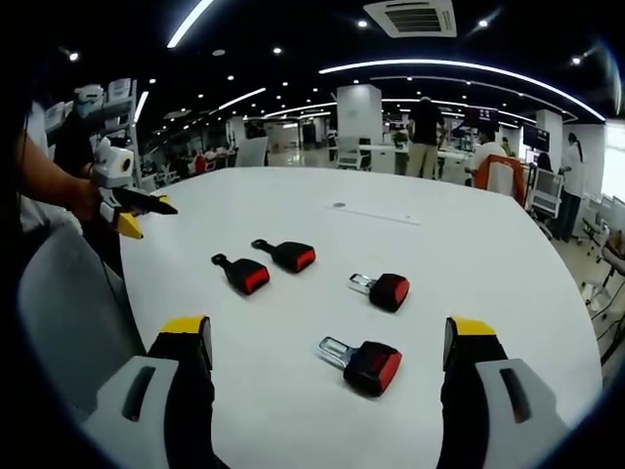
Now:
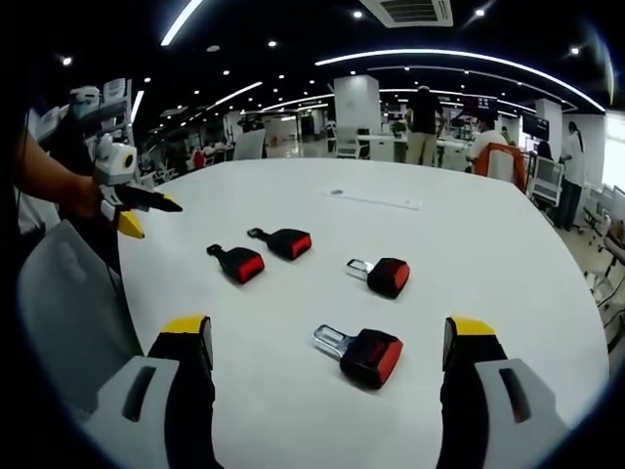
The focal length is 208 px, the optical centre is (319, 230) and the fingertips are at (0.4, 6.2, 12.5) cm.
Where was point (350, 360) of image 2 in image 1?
[353, 370]
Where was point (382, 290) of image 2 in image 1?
[383, 304]
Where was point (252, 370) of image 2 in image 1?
[257, 378]
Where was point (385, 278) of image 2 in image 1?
[386, 293]
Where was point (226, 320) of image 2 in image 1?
[230, 330]
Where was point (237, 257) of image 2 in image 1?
[243, 268]
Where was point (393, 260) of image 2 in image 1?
[393, 276]
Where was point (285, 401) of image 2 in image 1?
[290, 407]
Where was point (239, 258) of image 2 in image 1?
[245, 269]
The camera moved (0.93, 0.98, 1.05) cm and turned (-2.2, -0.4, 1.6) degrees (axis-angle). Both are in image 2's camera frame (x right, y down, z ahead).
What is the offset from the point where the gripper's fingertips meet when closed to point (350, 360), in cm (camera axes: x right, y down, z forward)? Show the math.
In image 1: (353, 370)
Lens distortion: too large to triangulate
Estimated depth ~ 15.2 cm
Right of the camera ~ 2.6 cm
Down from the camera ~ 11.2 cm
Offset = (right, down, depth) - fingertips = (2.6, 11.2, 15.2) - (0.4, 6.2, 12.5) = (2.2, 5.0, 2.7) cm
Would the fingertips close on that exact spot? no
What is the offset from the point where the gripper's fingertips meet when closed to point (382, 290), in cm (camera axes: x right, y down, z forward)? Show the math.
In image 1: (383, 304)
Lens distortion: small
With the camera's turn undone = (383, 304) rotated by (2.2, 0.4, -1.6) degrees = (386, 293)
Parallax in x = 386 - 382 = 4 px, too small to triangulate
Estimated depth ~ 24.7 cm
Right of the camera ~ 7.9 cm
Down from the camera ~ 7.6 cm
Offset = (right, down, depth) - fingertips = (7.9, 7.6, 24.7) - (0.4, 6.2, 12.5) = (7.5, 1.4, 12.2) cm
Would the fingertips close on that exact spot? no
